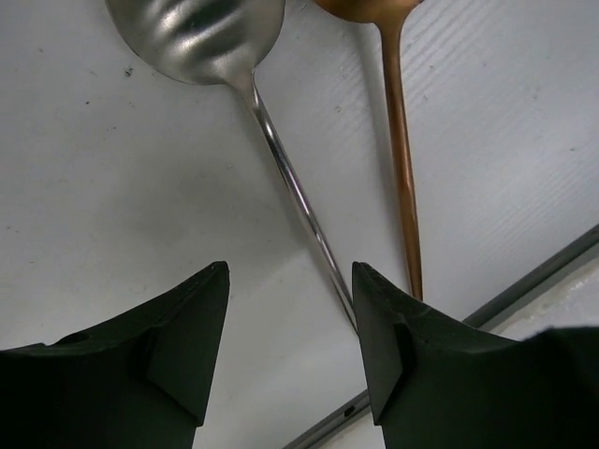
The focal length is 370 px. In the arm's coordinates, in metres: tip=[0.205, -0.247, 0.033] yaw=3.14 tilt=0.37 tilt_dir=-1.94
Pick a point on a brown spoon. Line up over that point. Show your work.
Brown spoon: at (387, 14)
Going straight down, the gripper lands at: (282, 240)
Gap right in the image ≈ 0.033 m
Gap up in the image ≈ 0.090 m
Image right, in the arm's axes = (cos(yaw), sin(yaw)) = (cos(3.14), sin(3.14)) = (-1.000, 0.002)
Image up, in the arm's axes = (-sin(yaw), cos(yaw)) = (-0.002, -1.000)
Move = gap right × image right + gap up × image up = 0.033 × (-1.000, 0.002) + 0.090 × (-0.002, -1.000) = (-0.033, -0.090) m
Goal = tip + move = (0.205, -0.247) + (-0.033, -0.090) = (0.172, -0.337) m
Distance to move = √((-0.033)² + (-0.090)²) = 0.096 m
Already lined up (within 0.02 m)? 0.096 ≥ 0.02, so no
